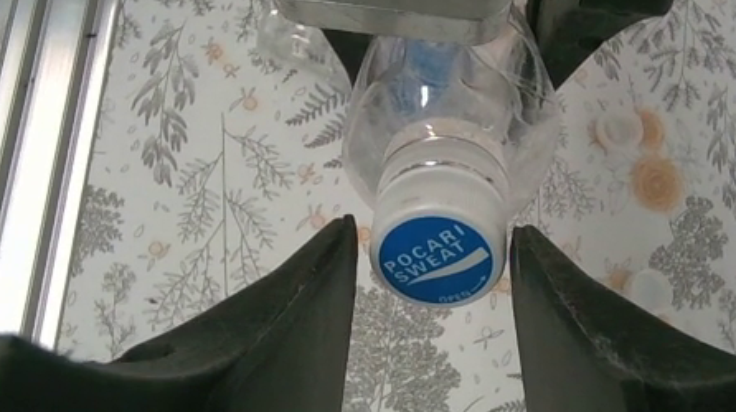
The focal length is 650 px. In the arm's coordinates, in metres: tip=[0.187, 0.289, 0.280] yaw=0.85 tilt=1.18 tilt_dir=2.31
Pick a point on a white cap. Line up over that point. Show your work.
White cap: at (439, 231)
Spot straight below the gripper: (432, 238)
Error right in the picture: about -0.002 m
Error up in the picture: about -0.001 m
Picture right, in the arm's axes = (cos(yaw), sin(yaw)) = (cos(0.85), sin(0.85)) = (0.660, 0.751)
Picture up, in the arm's axes = (-sin(yaw), cos(yaw)) = (-0.751, 0.660)
Move = error right * picture right + error up * picture up = -0.002 * (0.660, 0.751) + (-0.001) * (-0.751, 0.660) = (-0.001, -0.002) m
Target = tip + move = (0.187, 0.289) + (-0.001, -0.002) = (0.186, 0.287) m
Length of the move = sqrt((-0.001)^2 + (-0.002)^2) = 0.002 m
Already lined up (within 0.02 m)? 0.002 < 0.02, so yes
